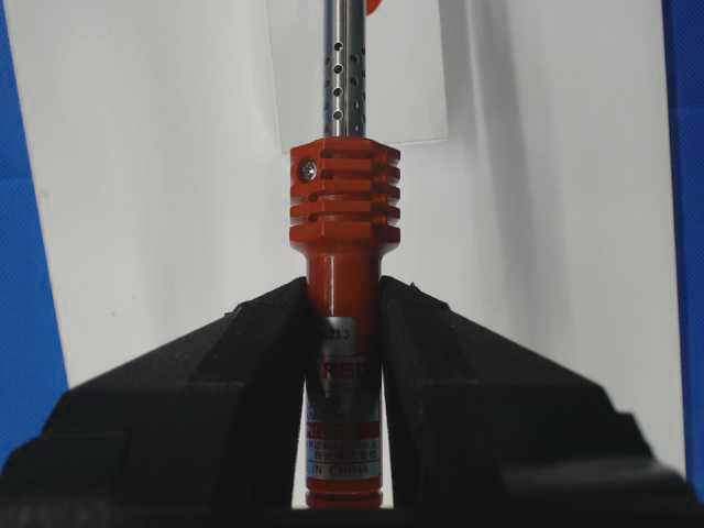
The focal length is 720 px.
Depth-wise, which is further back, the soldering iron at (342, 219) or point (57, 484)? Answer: soldering iron at (342, 219)
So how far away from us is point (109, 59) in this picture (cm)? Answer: 23.8
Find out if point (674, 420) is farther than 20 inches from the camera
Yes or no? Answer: no
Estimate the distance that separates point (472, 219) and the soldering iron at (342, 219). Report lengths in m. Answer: 0.114
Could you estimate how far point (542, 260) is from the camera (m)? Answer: 0.257
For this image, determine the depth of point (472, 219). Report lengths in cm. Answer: 25.3
